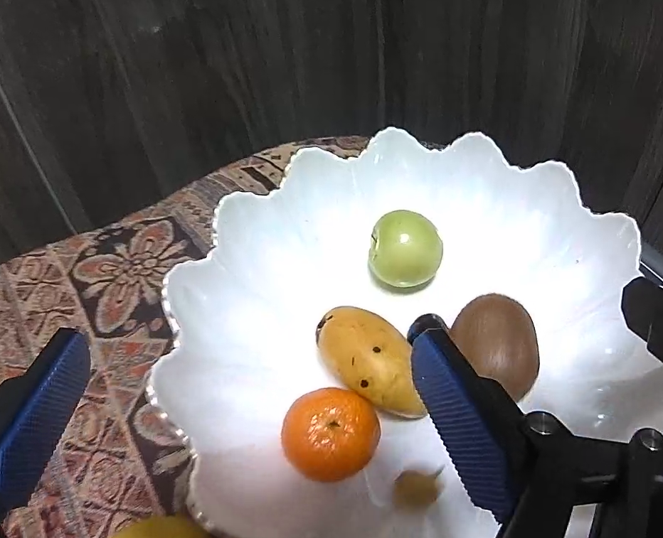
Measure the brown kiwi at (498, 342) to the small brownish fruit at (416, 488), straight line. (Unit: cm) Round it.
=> 9 centimetres or so.
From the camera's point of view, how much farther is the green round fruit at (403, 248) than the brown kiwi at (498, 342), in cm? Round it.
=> It's 6 centimetres deeper.
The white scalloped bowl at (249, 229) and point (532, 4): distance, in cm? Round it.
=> About 33 centimetres.
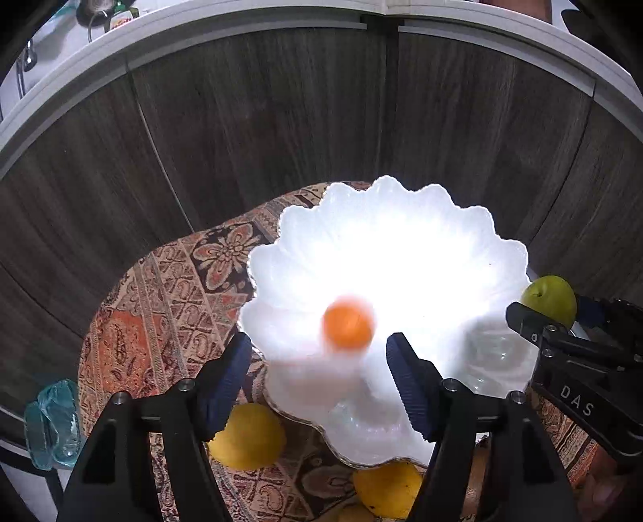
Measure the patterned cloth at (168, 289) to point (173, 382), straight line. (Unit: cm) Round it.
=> 12 centimetres or so.
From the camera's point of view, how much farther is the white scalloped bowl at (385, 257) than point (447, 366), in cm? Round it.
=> It's 8 centimetres deeper.
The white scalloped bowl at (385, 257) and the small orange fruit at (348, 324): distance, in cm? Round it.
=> About 11 centimetres.
